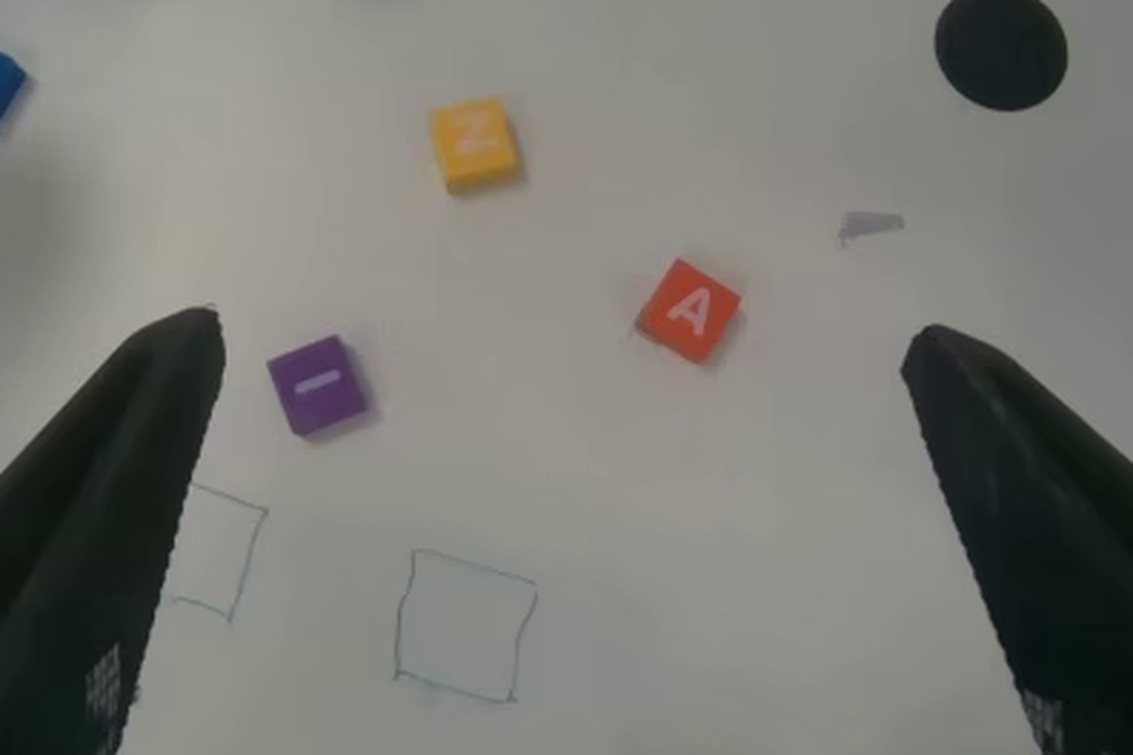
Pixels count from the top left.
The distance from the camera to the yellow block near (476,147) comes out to 37cm.
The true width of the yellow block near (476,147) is 3cm.
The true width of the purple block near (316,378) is 3cm.
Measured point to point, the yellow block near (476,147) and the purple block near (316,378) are 11cm apart.
